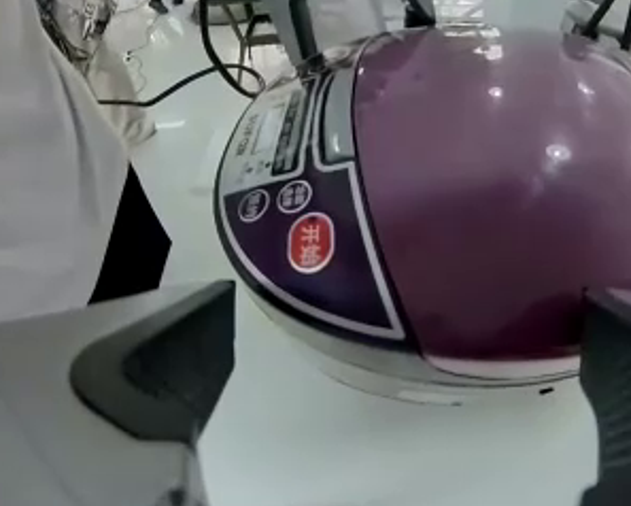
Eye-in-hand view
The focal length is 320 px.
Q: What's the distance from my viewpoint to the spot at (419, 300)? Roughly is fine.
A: 106 mm
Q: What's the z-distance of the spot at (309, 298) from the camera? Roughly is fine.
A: 121 mm
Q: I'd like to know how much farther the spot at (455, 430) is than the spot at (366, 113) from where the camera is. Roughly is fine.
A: 122 mm
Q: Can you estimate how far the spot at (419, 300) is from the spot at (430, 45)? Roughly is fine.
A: 152 mm
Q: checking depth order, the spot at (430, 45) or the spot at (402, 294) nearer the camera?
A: the spot at (402, 294)
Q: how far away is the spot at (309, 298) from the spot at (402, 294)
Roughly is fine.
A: 33 mm
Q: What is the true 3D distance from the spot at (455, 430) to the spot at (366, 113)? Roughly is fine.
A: 272 mm
